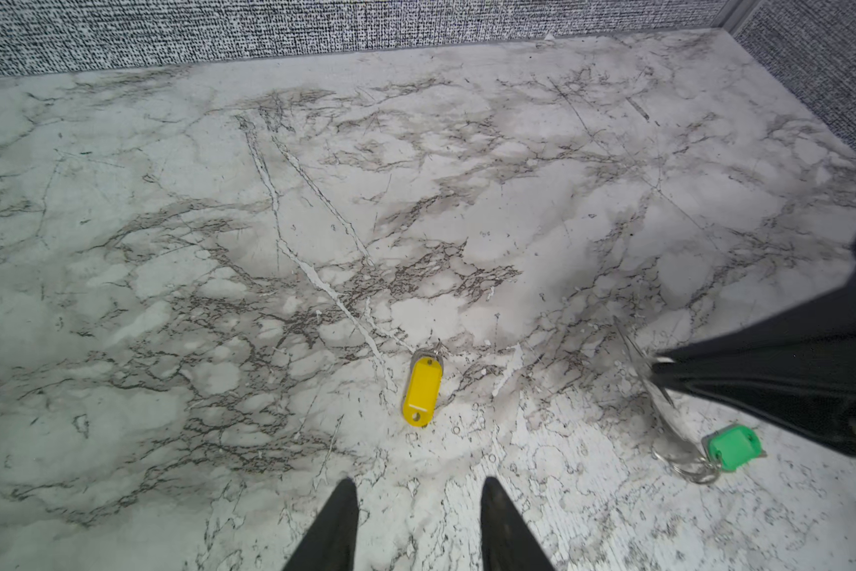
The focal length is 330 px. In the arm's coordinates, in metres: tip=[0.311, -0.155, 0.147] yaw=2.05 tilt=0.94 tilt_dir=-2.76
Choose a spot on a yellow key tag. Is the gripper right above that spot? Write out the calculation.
Yellow key tag: pixel (427, 365)
Where the gripper would land: (385, 492)
Error right in the image ≈ 0.029 m
Error up in the image ≈ 0.080 m
Image right, in the arm's axes = (cos(yaw), sin(yaw)) = (cos(2.05), sin(2.05)) = (-0.461, 0.887)
Image up, in the arm's axes = (-sin(yaw), cos(yaw)) = (-0.887, -0.461)
Move = error right · image right + error up · image up = 0.029 · (-0.461, 0.887) + 0.080 · (-0.887, -0.461) = (-0.084, -0.011) m
Goal = tip + move = (0.311, -0.155) + (-0.084, -0.011) = (0.227, -0.166) m
Length of the move = √((-0.084)² + (-0.011)²) = 0.085 m
Lined up (within 0.02 m)? 0.085 ≥ 0.02, so no
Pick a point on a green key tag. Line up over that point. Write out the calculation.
Green key tag: pixel (735, 448)
Where the gripper would land: (385, 492)
Error right in the image ≈ 0.266 m
Error up in the image ≈ 0.024 m
Image right, in the arm's axes = (cos(yaw), sin(yaw)) = (cos(2.05), sin(2.05)) = (-0.461, 0.887)
Image up, in the arm's axes = (-sin(yaw), cos(yaw)) = (-0.887, -0.461)
Move = error right · image right + error up · image up = 0.266 · (-0.461, 0.887) + 0.024 · (-0.887, -0.461) = (-0.144, 0.225) m
Goal = tip + move = (0.311, -0.155) + (-0.144, 0.225) = (0.167, 0.070) m
Length of the move = √((-0.144)² + 0.225²) = 0.267 m
Lined up to begin with (within 0.02 m)? 0.267 ≥ 0.02, so no
